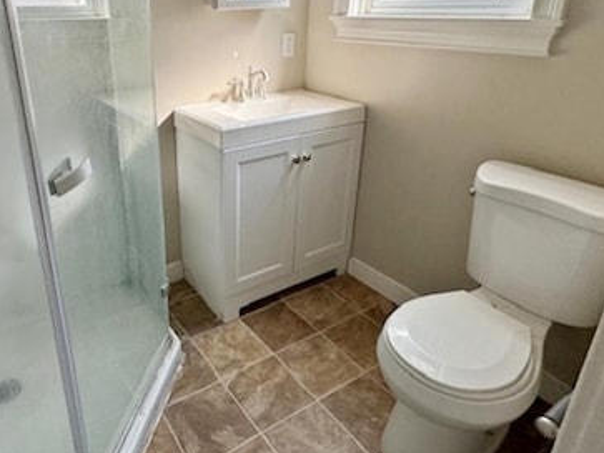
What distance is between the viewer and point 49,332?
1.45 meters

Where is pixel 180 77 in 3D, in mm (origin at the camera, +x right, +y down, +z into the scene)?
(-509, -621, 1715)

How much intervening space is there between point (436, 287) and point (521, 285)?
1.75 feet

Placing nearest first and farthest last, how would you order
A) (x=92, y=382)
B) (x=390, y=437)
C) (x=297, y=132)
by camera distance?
(x=92, y=382) → (x=390, y=437) → (x=297, y=132)

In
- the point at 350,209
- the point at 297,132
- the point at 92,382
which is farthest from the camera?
the point at 350,209

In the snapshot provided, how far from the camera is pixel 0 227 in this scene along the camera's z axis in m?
1.49

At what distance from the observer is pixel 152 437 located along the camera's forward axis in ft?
4.65

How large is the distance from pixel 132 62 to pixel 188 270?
1.02 meters

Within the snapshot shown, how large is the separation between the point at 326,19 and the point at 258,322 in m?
1.36

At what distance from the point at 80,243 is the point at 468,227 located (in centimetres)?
136

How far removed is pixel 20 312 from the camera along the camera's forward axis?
62.7 inches

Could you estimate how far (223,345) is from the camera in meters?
1.80

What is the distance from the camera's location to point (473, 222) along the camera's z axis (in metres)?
1.55

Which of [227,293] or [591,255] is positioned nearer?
[591,255]

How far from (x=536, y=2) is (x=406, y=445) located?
132 cm

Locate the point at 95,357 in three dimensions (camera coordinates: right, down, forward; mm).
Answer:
(-613, 382, 1264)

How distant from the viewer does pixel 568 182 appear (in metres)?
1.45

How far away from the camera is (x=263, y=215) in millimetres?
1782

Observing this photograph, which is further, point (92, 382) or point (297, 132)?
point (297, 132)

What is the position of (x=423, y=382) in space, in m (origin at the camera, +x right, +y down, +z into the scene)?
(0.27, 0.37, 1.22)

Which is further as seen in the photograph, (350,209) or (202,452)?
(350,209)

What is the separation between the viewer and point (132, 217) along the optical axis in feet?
5.14

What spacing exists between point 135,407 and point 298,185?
39.2 inches
